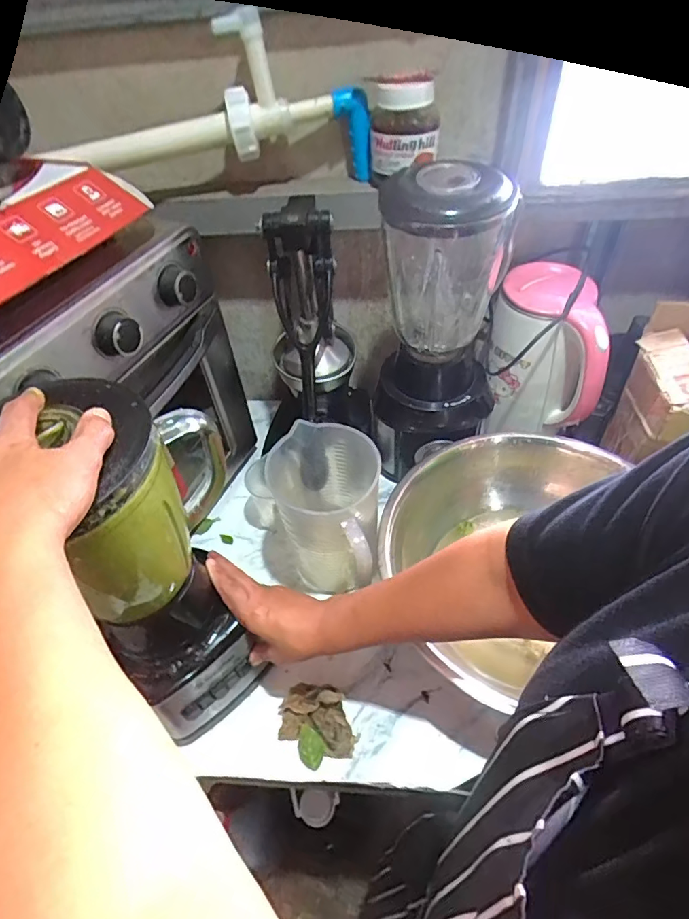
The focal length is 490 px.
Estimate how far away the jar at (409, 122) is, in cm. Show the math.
Edge pixels: (378, 78), (378, 184)
True size: about 12.1 cm
Apparent size = 184 - 78 = 106 px
Distance from the camera = focal length * true size / apparent size = 490 * 12.1 / 106 = 55.9 cm
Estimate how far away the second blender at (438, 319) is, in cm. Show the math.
Edge pixels: (409, 165), (401, 479)
True size: about 41.2 cm
Apparent size = sqrt((409 - 401)^2 + (479 - 165)^2) = 314 px
Distance from the camera = focal length * true size / apparent size = 490 * 41.2 / 314 = 64.3 cm
